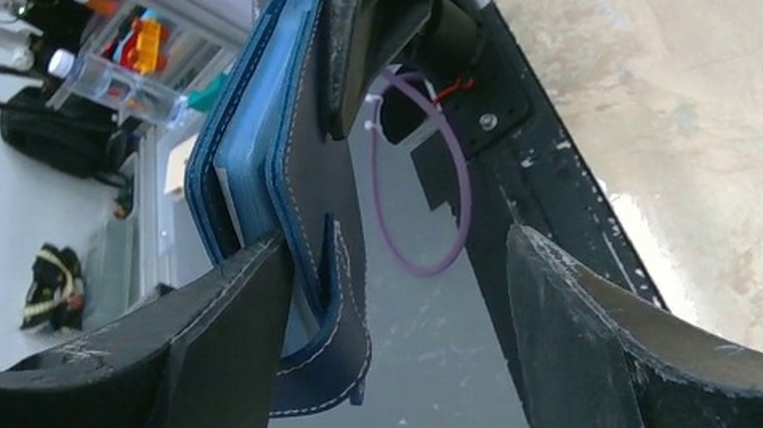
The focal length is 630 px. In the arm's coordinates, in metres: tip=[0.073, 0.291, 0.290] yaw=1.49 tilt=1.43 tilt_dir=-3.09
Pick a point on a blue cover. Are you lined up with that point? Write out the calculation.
Blue cover: at (265, 173)
Going straight down, the gripper lands at: (394, 239)
Error right in the image ≈ 0.002 m
Error up in the image ≈ 0.002 m
Image right, in the arm's axes = (cos(yaw), sin(yaw)) = (cos(1.49), sin(1.49)) = (0.081, 0.997)
Image up, in the arm's axes = (-sin(yaw), cos(yaw)) = (-0.997, 0.081)
Move = error right × image right + error up × image up = 0.002 × (0.081, 0.997) + 0.002 × (-0.997, 0.081) = (-0.002, 0.002) m
New position = tip + move = (0.073, 0.291) + (-0.002, 0.002) = (0.071, 0.293) m
Distance to move = √((-0.002)² + 0.002²) = 0.003 m
Lined up (within 0.02 m)? 0.003 < 0.02, so yes
